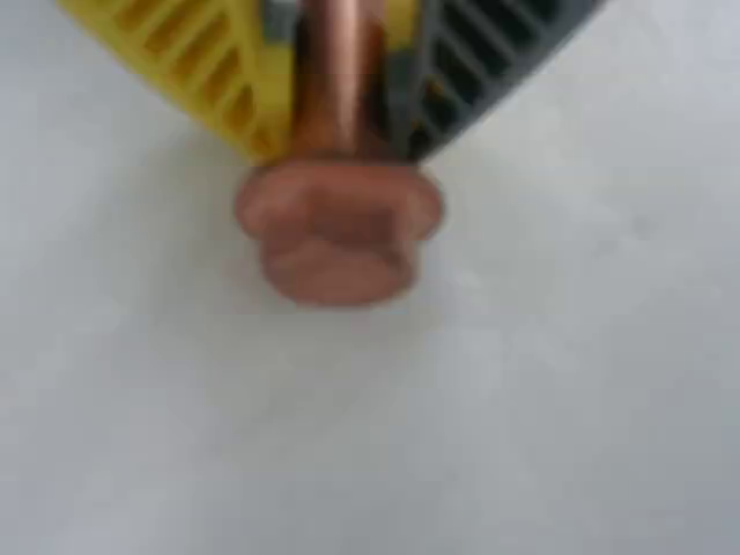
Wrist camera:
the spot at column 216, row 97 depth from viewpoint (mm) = 82
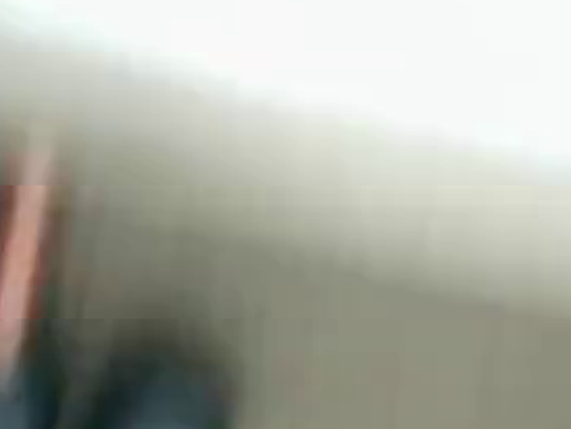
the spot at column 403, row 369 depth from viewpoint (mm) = 220
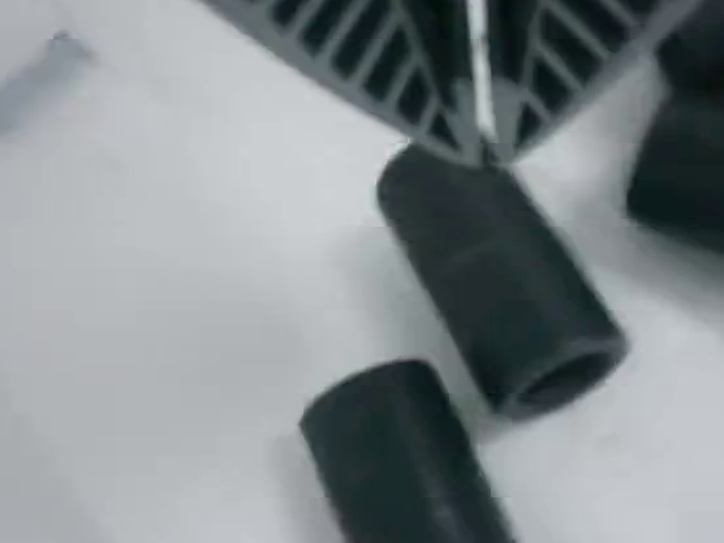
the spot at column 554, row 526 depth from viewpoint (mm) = 213
